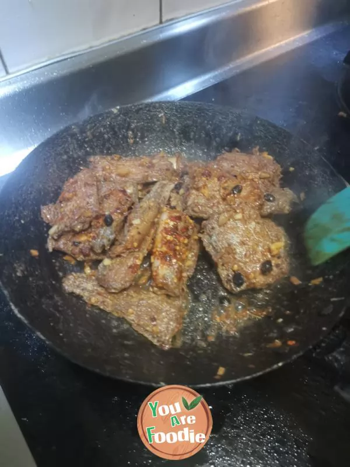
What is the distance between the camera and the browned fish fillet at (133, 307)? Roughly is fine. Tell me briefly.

Estimated at 507 mm.

